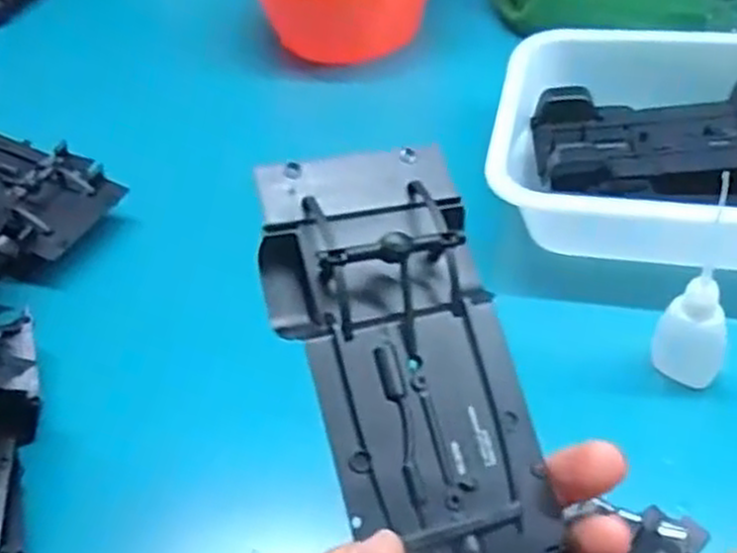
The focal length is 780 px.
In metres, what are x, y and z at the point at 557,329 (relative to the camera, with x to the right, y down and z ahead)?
(0.119, 0.034, 0.485)

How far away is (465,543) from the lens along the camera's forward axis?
0.24 metres

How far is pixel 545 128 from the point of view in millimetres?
498

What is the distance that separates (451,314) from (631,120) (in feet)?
0.95

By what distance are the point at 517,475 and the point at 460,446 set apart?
0.02 meters

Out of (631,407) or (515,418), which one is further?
(631,407)

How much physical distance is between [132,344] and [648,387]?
348 mm

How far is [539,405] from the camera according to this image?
16.28 inches

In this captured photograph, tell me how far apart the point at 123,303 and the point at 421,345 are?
1.126 ft

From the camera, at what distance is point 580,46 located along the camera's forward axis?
1.691ft

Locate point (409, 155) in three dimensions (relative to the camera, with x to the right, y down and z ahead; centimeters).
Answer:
(1.5, -4.5, 29.1)

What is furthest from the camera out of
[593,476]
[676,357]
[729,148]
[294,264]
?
[729,148]

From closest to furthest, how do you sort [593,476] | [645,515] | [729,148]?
[593,476] < [645,515] < [729,148]

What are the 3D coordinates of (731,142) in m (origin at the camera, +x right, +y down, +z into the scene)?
(0.223, -0.082, 0.466)

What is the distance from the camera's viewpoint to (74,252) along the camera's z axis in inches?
20.24

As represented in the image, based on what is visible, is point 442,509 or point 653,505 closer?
point 442,509

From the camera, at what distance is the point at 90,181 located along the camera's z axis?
0.54m

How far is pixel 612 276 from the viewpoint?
1.700ft

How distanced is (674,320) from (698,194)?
12.0cm

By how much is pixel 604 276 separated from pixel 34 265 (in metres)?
0.38

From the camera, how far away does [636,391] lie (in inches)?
16.42

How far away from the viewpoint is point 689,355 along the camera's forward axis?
385 mm

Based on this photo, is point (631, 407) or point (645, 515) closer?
point (645, 515)
